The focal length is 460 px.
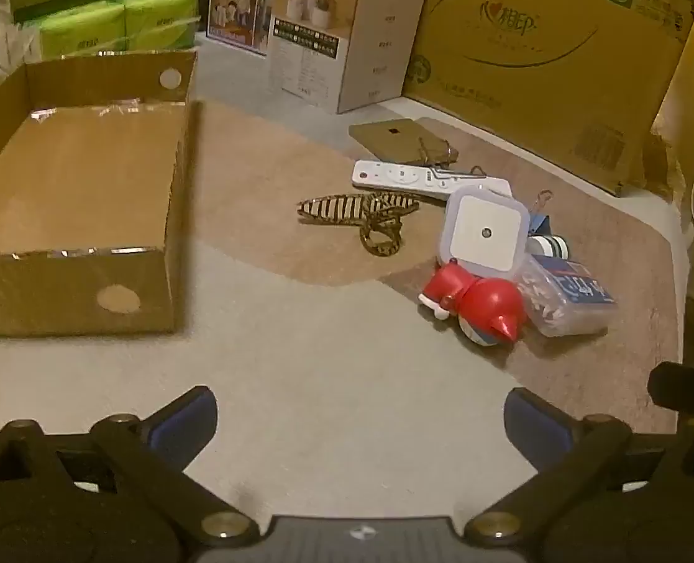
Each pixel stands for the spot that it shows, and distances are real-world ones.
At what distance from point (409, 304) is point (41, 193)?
319 mm

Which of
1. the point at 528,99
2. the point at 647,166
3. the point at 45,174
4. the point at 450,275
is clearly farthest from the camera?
the point at 647,166

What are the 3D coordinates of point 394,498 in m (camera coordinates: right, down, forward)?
(0.023, 0.109, 0.216)

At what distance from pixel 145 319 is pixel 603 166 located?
1.705ft

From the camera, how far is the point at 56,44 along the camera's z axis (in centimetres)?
43.9

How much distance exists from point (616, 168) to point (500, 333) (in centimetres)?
35.8

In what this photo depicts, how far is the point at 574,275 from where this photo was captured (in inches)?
11.99

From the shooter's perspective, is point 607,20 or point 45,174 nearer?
point 45,174

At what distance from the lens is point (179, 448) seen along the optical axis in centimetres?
10.7

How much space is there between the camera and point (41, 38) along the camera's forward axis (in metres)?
0.419

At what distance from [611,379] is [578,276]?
0.080 meters

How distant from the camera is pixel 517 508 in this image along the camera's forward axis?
62mm

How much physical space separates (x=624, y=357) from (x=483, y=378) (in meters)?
0.131

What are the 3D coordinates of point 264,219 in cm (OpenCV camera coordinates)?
(-6.4, -4.8, 35.5)

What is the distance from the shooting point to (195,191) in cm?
36.8

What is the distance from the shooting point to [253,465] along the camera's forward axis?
0.216 metres

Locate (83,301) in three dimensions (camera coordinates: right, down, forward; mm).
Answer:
(-145, 11, 227)

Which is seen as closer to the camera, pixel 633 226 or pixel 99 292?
pixel 99 292

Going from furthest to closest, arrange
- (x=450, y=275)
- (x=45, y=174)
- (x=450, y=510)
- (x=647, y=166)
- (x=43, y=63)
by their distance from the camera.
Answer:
(x=647, y=166), (x=43, y=63), (x=45, y=174), (x=450, y=275), (x=450, y=510)

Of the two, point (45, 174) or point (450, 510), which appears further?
point (45, 174)

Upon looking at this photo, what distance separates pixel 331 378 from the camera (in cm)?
26.3

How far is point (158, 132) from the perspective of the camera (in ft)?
1.391

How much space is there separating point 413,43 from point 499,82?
126mm
